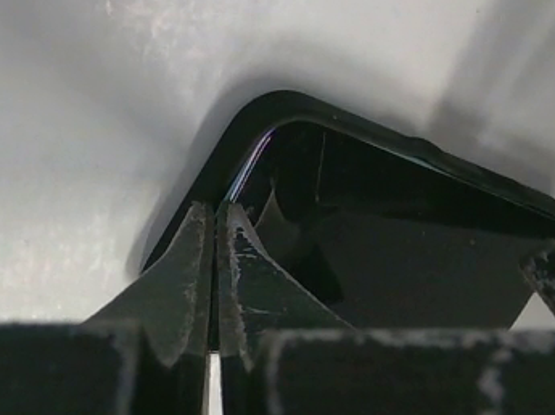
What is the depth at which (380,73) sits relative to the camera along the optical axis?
6.48 inches

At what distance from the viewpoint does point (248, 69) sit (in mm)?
146

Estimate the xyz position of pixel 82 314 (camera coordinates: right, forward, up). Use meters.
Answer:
(-0.053, 0.169, -0.029)

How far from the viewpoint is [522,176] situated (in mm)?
221

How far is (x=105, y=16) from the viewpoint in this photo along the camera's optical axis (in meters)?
0.122

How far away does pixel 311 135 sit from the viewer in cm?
15.3

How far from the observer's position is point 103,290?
0.548ft

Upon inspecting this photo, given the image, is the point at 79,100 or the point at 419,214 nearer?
the point at 79,100

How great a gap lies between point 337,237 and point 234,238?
6.0cm

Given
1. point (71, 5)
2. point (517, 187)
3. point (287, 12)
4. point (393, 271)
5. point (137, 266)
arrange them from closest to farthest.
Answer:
point (71, 5) → point (287, 12) → point (137, 266) → point (393, 271) → point (517, 187)

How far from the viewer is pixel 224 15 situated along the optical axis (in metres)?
0.134

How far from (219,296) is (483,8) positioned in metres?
0.117

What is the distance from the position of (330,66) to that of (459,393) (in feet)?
0.425

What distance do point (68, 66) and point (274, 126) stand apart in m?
0.049

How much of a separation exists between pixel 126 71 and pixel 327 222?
0.068 meters

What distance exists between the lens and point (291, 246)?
0.167 m

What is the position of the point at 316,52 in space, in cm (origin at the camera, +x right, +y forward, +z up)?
(0.9, 15.1, 3.8)

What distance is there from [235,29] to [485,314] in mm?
148

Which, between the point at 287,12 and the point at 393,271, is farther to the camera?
the point at 393,271

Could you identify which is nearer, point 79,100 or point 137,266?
point 79,100

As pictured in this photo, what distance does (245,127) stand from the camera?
0.485 feet

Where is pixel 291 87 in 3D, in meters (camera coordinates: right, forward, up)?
(0.003, 0.154, 0.030)

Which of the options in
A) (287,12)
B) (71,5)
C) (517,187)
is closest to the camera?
(71,5)
